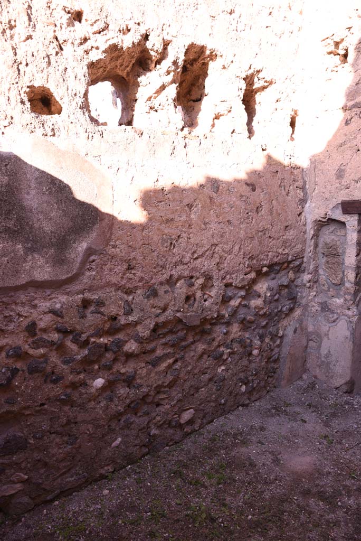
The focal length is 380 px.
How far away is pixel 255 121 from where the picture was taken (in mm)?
2973

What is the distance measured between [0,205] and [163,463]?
188 centimetres

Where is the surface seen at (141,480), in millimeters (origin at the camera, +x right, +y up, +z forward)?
(-243, -1298, 2379)

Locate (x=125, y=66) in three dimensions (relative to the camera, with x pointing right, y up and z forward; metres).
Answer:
(-0.33, 1.23, 2.33)

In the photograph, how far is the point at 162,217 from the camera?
2.40m

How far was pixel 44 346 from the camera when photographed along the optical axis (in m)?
2.07

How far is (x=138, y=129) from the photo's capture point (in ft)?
7.60

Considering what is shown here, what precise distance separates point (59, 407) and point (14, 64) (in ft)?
5.90

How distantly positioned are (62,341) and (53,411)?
0.40 metres

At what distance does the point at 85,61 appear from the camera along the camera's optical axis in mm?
2109

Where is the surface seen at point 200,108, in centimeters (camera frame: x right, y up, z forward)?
(14, 117, 278)

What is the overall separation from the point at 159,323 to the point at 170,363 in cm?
32

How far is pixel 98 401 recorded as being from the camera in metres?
2.30

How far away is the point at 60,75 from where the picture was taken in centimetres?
203

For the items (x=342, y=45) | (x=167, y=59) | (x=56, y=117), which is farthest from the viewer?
(x=342, y=45)

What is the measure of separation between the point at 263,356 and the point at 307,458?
81cm

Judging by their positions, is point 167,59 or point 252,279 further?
point 252,279

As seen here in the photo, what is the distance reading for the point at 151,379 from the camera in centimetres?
250

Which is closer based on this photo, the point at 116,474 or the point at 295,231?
the point at 116,474

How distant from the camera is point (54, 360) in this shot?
211 centimetres

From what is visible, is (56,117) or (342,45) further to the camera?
(342,45)

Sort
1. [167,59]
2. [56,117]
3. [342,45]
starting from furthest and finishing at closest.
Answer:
[342,45]
[167,59]
[56,117]

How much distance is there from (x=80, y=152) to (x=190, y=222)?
82 cm
